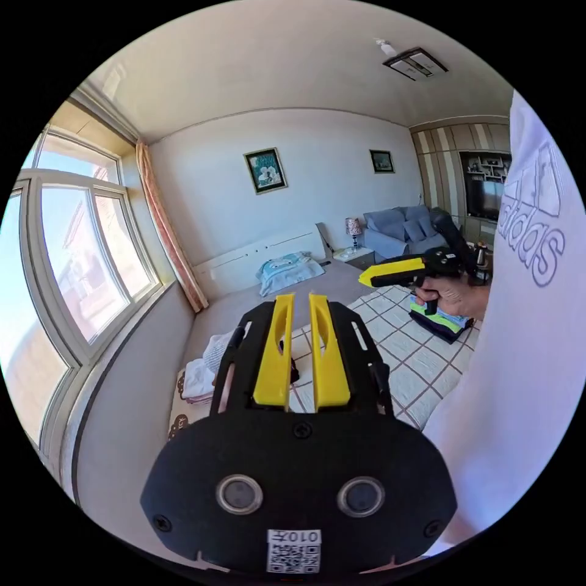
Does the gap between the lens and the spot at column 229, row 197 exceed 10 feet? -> No
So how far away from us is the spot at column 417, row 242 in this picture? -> 9.2 feet
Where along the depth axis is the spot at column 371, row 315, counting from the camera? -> 4.6 feet
